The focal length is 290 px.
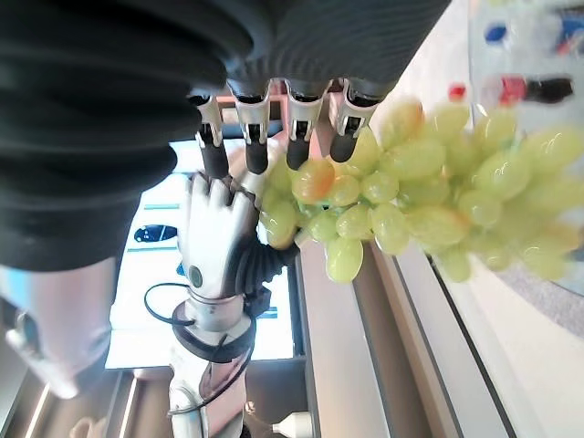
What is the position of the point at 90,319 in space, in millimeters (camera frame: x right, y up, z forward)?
(-71, -33, 111)

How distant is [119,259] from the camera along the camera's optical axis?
0.350ft

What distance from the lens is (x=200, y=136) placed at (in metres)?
0.164

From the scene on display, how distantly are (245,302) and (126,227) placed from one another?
16.6 centimetres

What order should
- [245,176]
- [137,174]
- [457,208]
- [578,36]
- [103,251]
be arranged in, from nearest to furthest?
[137,174], [103,251], [457,208], [245,176], [578,36]

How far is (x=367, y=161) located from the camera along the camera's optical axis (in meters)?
0.152

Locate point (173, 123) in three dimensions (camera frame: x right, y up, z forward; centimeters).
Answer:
(-2.2, 2.3, 6.2)

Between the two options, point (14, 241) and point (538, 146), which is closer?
point (14, 241)

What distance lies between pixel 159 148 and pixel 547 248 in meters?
0.143

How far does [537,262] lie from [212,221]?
0.169 metres

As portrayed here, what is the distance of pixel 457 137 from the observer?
120mm

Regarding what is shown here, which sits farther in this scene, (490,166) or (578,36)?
(578,36)

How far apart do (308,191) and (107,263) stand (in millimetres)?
99

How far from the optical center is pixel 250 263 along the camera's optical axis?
199 mm

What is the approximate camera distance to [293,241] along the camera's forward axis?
0.202m

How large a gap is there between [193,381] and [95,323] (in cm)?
17.0

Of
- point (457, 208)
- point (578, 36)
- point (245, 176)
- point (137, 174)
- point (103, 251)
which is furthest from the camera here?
point (578, 36)

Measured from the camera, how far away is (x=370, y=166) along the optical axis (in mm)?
152

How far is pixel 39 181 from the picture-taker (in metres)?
0.062

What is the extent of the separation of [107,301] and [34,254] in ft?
0.114

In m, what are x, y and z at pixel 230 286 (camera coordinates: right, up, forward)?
(-0.034, -0.038, 0.206)

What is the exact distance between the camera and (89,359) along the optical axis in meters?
0.128

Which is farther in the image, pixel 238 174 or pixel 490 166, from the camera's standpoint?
pixel 238 174
